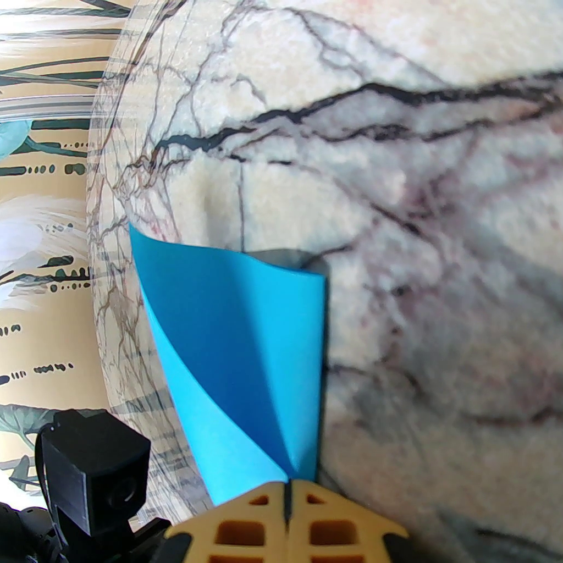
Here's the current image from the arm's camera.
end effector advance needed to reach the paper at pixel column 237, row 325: 2.6 centimeters
